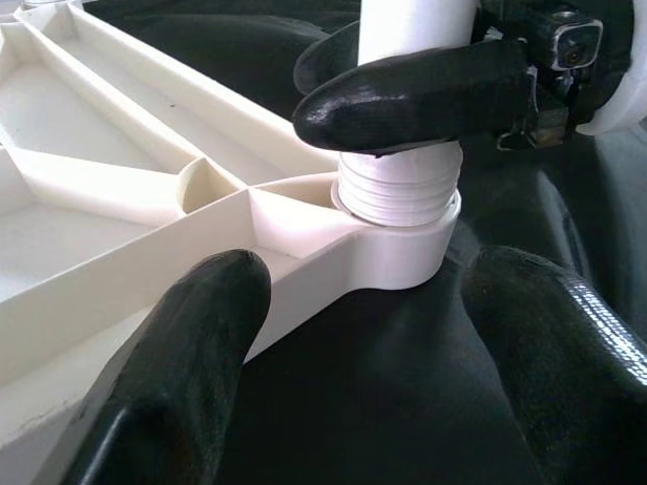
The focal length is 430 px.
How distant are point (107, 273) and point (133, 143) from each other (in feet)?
0.403

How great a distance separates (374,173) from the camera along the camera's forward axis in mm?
124

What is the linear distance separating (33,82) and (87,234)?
0.600 ft

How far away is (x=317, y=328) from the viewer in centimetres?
15.0

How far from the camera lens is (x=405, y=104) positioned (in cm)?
9.5

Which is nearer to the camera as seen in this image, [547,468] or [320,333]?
[547,468]

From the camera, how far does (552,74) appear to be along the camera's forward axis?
105mm

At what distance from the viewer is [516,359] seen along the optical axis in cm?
7.5

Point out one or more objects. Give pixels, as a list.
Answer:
- threads (394, 188)

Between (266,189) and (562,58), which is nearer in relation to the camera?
(562,58)

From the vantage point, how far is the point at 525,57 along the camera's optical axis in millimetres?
99

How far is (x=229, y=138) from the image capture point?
8.63 inches

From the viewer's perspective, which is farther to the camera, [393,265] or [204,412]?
[393,265]

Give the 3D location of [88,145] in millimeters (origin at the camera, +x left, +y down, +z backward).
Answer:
(121, -50, -222)

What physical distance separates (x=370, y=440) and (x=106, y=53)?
315mm

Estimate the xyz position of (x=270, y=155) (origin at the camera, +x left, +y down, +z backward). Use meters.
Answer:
(0.024, -0.040, -0.197)

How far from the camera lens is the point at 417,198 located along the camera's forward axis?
0.129m
